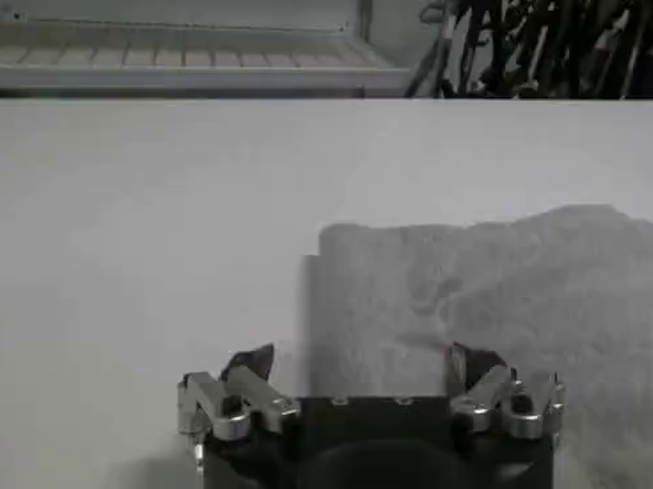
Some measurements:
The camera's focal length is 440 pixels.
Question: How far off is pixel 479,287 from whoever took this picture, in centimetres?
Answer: 28.3

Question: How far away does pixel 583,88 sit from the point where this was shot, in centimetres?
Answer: 144.2

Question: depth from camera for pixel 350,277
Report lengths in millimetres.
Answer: 285

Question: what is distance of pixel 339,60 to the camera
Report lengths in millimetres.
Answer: 1039

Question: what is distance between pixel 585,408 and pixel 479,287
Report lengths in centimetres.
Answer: 9.1

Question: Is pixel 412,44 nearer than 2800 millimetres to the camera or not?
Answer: yes

